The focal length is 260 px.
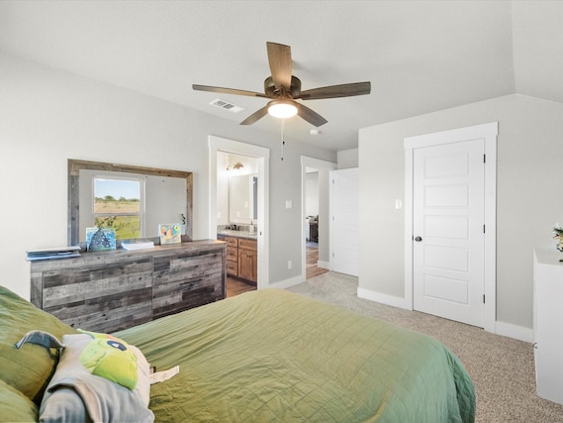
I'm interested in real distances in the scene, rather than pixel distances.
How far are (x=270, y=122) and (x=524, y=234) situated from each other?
3303 mm

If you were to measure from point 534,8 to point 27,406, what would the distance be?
8.84 ft

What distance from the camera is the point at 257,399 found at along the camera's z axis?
0.98 m

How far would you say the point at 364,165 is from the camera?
3960 mm

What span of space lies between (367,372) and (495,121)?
3096mm

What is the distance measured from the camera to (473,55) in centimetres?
201

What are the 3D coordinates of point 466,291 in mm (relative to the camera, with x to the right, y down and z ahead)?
(2208, 952, 3021)

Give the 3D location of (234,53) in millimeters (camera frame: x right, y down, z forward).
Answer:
(-378, -1278, 2161)

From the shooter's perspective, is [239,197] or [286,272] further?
[239,197]

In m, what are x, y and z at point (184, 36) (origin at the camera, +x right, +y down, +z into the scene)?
(-0.71, -1.29, 1.98)

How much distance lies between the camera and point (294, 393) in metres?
1.00

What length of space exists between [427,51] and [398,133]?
1.66 meters

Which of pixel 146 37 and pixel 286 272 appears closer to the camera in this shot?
pixel 146 37

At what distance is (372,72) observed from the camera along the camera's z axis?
7.64 ft

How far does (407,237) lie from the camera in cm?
349

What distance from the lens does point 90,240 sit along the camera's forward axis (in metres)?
2.57

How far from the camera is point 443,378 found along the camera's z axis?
123cm

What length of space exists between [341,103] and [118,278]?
2.93m

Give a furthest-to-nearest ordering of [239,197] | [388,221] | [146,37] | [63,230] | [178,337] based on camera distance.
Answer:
1. [239,197]
2. [388,221]
3. [63,230]
4. [146,37]
5. [178,337]

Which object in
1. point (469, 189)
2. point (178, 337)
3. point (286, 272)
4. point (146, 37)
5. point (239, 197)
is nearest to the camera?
point (178, 337)

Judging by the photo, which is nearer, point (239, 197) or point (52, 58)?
point (52, 58)

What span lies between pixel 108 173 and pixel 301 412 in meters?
2.78

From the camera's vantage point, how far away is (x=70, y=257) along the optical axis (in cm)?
223
